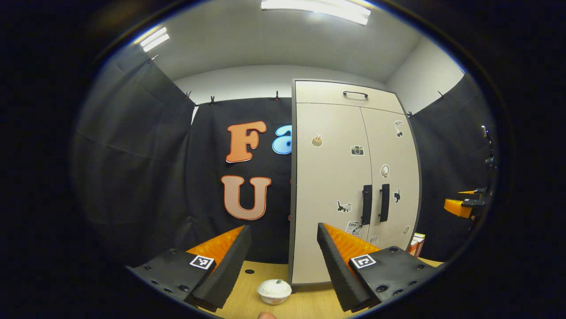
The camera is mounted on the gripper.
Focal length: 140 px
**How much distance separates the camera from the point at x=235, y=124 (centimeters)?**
99.9 centimeters from the camera.

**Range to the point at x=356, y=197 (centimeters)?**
Its depth is about 41.1 centimeters.

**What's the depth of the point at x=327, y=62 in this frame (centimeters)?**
177.5 centimeters or so.

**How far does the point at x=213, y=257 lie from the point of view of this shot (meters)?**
It's 0.073 meters away.

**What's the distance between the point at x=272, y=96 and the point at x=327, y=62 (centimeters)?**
Just about 172.6 centimeters.

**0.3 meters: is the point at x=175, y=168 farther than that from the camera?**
Yes

